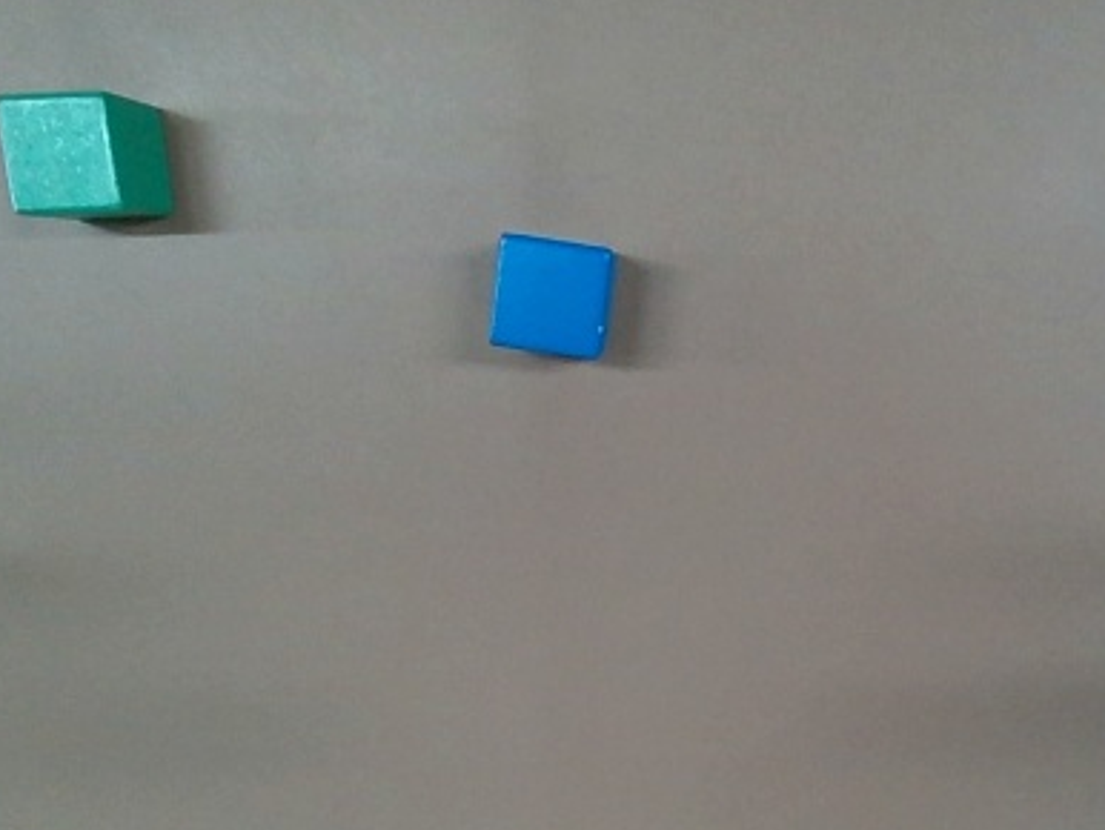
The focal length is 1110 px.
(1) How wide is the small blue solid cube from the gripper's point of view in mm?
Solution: 55 mm
